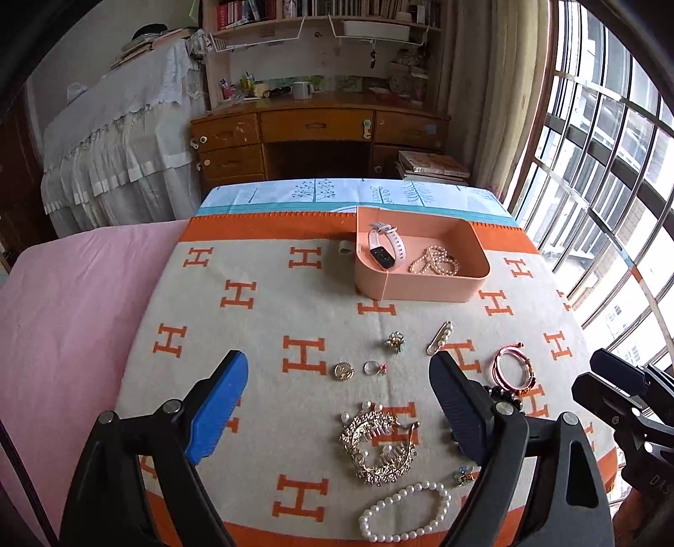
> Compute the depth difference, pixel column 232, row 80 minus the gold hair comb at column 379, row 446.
about 89 cm
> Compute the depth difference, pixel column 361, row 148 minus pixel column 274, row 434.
about 99 cm
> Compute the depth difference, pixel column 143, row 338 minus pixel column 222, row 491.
about 10 cm
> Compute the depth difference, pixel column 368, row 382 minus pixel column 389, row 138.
about -74 cm
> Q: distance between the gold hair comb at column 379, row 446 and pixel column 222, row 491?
about 16 cm
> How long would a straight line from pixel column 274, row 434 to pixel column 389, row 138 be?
about 115 cm
